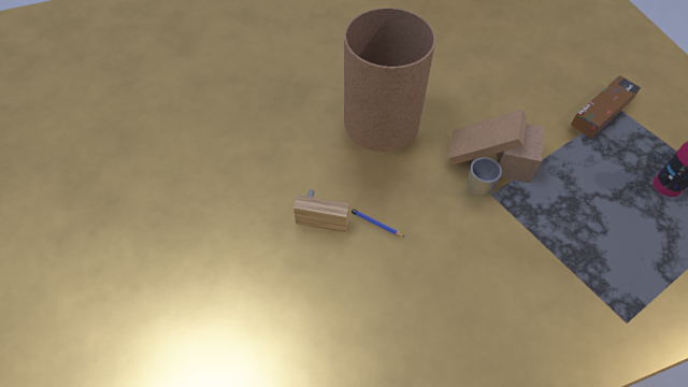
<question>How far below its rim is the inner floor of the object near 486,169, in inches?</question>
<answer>about 1.4 inches</answer>
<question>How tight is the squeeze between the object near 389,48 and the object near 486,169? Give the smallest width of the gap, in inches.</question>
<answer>about 4.3 inches</answer>
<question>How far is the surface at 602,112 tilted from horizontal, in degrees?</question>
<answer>about 1°</answer>
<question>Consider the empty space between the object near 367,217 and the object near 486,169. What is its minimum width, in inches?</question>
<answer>about 5.2 inches</answer>
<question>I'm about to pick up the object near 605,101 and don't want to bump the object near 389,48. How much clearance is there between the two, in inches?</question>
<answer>about 10.0 inches</answer>
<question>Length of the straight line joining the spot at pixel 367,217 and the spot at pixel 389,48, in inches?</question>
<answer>about 10.8 inches</answer>
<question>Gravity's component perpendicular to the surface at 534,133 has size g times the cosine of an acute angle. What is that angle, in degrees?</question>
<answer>about 0°</answer>
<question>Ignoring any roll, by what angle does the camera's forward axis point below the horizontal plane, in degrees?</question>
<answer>about 56°</answer>
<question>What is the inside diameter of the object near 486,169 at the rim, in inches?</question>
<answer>about 1.6 inches</answer>
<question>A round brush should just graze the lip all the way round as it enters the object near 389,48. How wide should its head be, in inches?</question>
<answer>about 4.8 inches</answer>
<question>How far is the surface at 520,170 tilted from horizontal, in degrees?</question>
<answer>about 90°</answer>
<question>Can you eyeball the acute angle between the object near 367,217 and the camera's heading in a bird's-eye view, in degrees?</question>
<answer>about 60°</answer>
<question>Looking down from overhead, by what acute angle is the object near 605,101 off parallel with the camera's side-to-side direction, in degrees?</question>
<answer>about 43°</answer>
